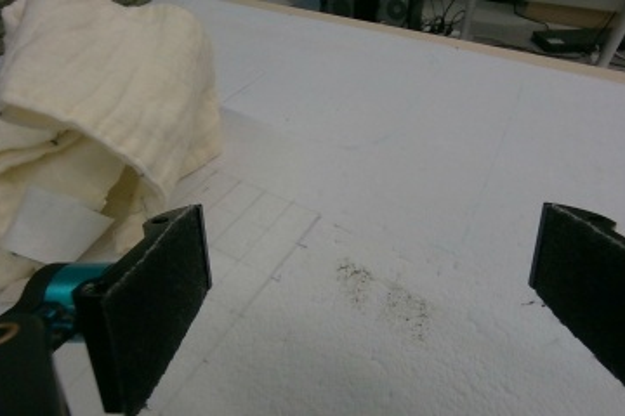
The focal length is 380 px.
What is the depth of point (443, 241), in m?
0.20
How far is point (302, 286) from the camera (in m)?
0.18
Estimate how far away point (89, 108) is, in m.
0.16
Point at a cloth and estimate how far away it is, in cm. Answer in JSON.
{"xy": [91, 125], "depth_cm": 15.5}
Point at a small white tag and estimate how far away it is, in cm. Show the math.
Pixel: (54, 229)
Edges: (42, 261), (73, 199)
Apparent size = sqrt((73 - 42)**2 + (261 - 199)**2) = 69 px
True size ~ 3.1 cm
Distance from the camera = focal length * true size / apparent size = 380 * 3.1 / 69 = 17.1 cm
